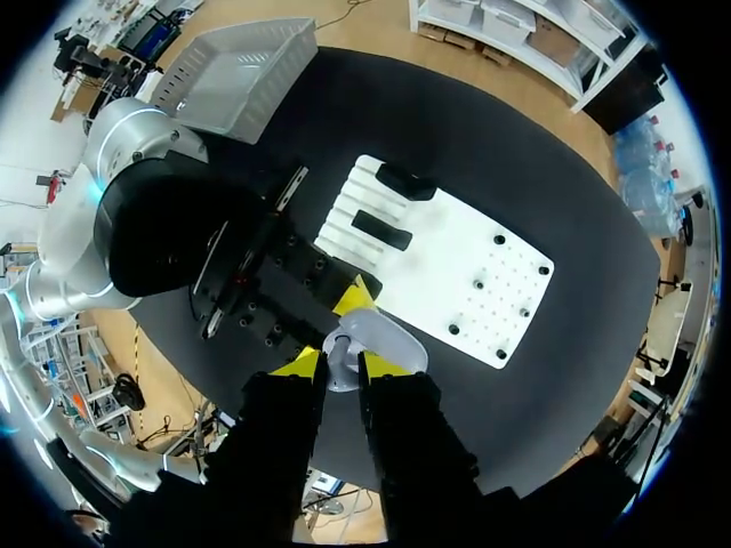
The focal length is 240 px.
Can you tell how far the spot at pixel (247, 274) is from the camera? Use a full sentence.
From the lens, the spot at pixel (247, 274) is about 5.4 in away.
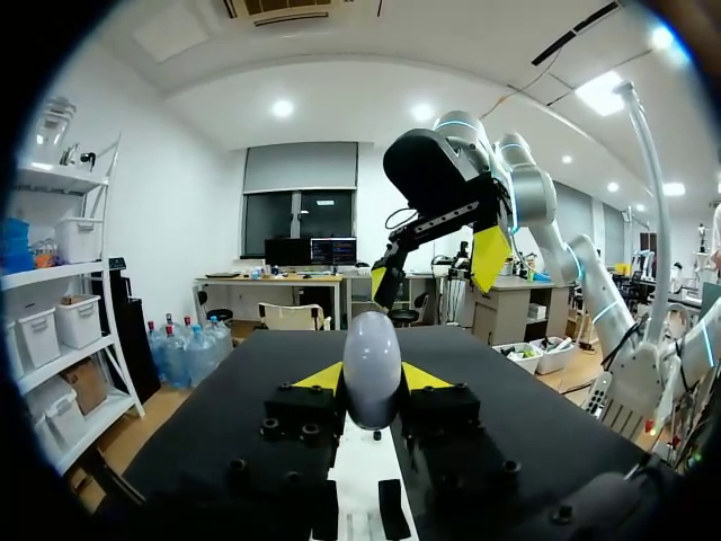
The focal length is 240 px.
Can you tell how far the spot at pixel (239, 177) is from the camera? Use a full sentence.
From the lens, the spot at pixel (239, 177) is about 109.5 in away.
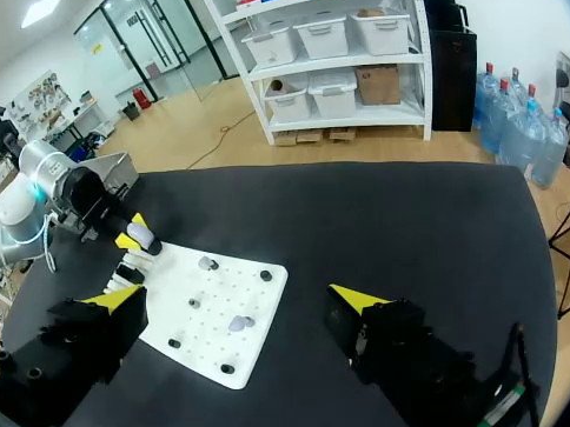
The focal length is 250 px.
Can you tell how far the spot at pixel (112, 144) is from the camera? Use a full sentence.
From the lens, the spot at pixel (112, 144) is about 123.6 in away.
